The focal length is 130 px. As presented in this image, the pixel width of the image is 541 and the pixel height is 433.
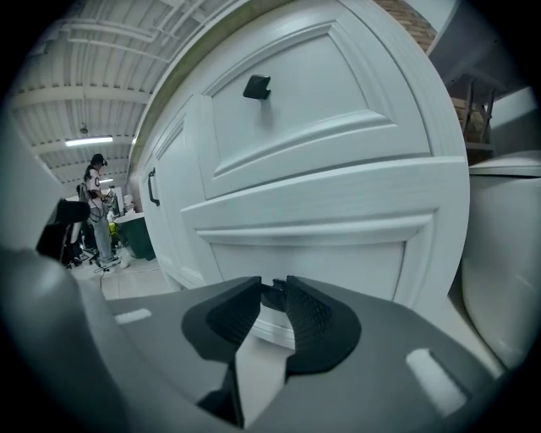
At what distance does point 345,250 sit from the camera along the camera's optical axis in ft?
0.369

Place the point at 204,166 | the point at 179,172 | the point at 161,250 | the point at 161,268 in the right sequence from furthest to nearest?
1. the point at 161,268
2. the point at 161,250
3. the point at 179,172
4. the point at 204,166

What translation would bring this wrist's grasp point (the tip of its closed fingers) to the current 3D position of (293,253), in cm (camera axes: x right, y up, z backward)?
(3.4, 0.8, -3.9)

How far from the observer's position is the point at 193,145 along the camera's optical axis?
188 mm

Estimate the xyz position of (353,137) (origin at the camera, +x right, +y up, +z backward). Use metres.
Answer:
(0.066, 0.062, -0.082)

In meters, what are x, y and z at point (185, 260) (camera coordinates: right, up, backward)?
(-0.247, -0.131, -0.317)

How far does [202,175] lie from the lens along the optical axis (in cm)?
19.0

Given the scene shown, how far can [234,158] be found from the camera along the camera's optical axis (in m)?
0.152

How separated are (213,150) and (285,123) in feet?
0.371

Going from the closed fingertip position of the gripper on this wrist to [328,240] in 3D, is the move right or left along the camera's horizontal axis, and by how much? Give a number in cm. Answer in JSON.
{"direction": "right", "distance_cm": 6.2}

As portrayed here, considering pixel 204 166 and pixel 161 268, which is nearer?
pixel 204 166

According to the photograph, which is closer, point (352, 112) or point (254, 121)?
point (352, 112)

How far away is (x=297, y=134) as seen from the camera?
109mm

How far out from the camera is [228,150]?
155 millimetres

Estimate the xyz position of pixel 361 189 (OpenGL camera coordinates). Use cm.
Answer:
(7.2, 2.0, -8.9)

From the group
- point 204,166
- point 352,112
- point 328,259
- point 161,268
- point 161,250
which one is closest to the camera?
point 352,112

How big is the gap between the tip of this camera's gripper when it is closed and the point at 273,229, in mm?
53

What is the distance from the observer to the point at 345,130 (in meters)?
0.086

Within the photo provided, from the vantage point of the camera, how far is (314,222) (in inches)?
4.56

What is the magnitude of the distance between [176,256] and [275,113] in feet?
1.545

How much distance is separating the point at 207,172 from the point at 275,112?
0.427ft

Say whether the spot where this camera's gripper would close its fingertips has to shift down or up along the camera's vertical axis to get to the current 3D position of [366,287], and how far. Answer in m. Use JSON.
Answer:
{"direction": "down", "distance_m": 0.032}

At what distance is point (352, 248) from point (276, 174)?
10.3cm

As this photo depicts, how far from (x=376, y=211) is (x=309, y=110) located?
110 millimetres

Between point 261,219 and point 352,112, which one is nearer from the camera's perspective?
point 352,112

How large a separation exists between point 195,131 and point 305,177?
207 millimetres

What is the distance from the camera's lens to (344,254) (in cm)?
11.4
